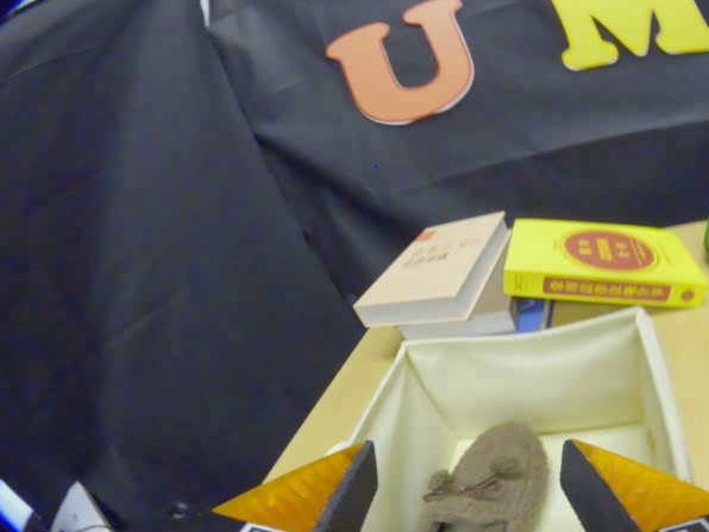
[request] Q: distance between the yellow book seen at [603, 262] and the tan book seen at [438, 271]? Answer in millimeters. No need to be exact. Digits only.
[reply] 229
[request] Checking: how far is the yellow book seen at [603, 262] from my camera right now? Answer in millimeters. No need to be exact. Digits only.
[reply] 403
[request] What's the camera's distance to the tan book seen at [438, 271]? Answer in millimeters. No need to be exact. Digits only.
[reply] 534
